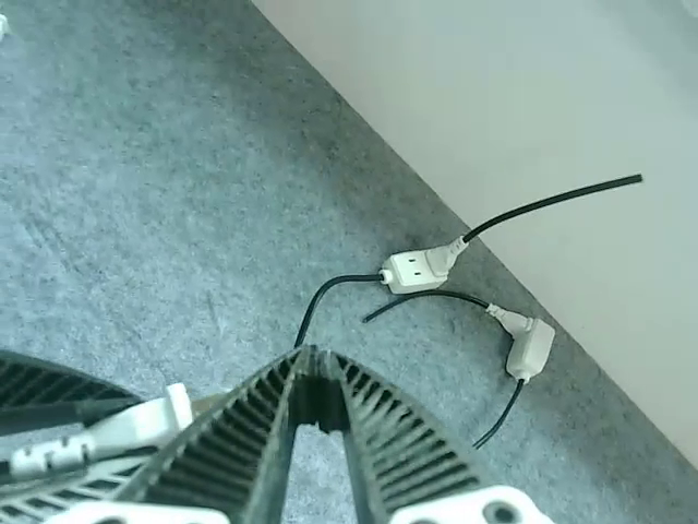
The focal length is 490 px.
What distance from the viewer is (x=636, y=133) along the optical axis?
0.353 metres

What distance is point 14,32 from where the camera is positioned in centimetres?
34.3

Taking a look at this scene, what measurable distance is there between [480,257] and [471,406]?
14.7cm

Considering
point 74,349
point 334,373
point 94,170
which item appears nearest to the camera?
point 334,373

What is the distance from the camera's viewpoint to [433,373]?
376 millimetres

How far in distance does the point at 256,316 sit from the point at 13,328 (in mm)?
133

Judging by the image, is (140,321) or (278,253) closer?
(140,321)

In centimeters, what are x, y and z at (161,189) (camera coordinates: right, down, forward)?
(-13.8, -5.1, 34.0)

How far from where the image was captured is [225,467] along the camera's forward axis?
0.082 meters

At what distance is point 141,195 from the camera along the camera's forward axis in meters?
0.331

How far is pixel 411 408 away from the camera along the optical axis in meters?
0.102

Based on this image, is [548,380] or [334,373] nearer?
[334,373]

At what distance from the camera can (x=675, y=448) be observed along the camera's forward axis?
0.468m

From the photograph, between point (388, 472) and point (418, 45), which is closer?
point (388, 472)

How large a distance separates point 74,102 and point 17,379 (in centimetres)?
28.3

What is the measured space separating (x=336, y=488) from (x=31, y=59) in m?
0.353

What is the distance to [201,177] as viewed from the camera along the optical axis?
0.360 m

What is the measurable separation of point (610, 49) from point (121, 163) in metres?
0.340

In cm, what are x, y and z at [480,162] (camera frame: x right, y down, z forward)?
(10.4, -8.9, 43.3)

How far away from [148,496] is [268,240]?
29.5 cm

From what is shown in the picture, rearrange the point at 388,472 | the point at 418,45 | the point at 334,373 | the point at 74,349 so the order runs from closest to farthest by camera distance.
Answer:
the point at 388,472 < the point at 334,373 < the point at 74,349 < the point at 418,45

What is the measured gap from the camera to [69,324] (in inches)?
10.79

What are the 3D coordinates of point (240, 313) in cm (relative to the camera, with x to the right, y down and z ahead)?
(-8.0, 3.4, 32.5)
